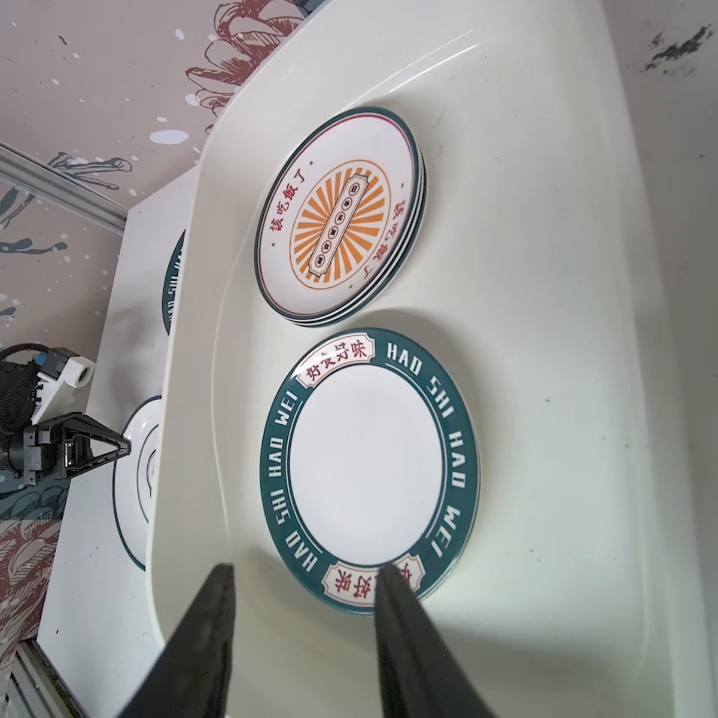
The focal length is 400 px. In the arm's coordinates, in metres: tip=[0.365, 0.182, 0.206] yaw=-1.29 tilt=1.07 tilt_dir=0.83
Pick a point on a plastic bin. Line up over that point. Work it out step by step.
Plastic bin: pixel (539, 312)
Where the gripper would land: (530, 547)
Error right in the picture ≈ 0.030 m
Error up in the picture ≈ 0.123 m
Picture right, in the arm's axes = (cos(yaw), sin(yaw)) = (cos(-1.29), sin(-1.29)) = (0.277, -0.961)
Picture up, in the arm's axes = (-sin(yaw), cos(yaw)) = (0.961, 0.277)
Move = error right × picture right + error up × picture up = 0.030 × (0.277, -0.961) + 0.123 × (0.961, 0.277) = (0.127, 0.005) m
Target = tip + move = (0.365, 0.182) + (0.127, 0.005) = (0.492, 0.187) m
Distance to move = √(0.127² + 0.005²) = 0.127 m
Lined up before the move (within 0.02 m)? 0.127 ≥ 0.02, so no
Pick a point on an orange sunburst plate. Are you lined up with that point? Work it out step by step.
Orange sunburst plate: pixel (337, 217)
Where the gripper would land: (530, 547)
Error right in the picture ≈ -0.101 m
Error up in the picture ≈ 0.248 m
Picture right, in the arm's axes = (cos(yaw), sin(yaw)) = (cos(-1.29), sin(-1.29)) = (0.277, -0.961)
Picture up, in the arm's axes = (-sin(yaw), cos(yaw)) = (0.961, 0.277)
Move = error right × picture right + error up × picture up = -0.101 × (0.277, -0.961) + 0.248 × (0.961, 0.277) = (0.210, 0.166) m
Target = tip + move = (0.365, 0.182) + (0.210, 0.166) = (0.575, 0.348) m
Distance to move = √(0.210² + 0.166²) = 0.268 m
Lined up (within 0.02 m)? 0.268 ≥ 0.02, so no
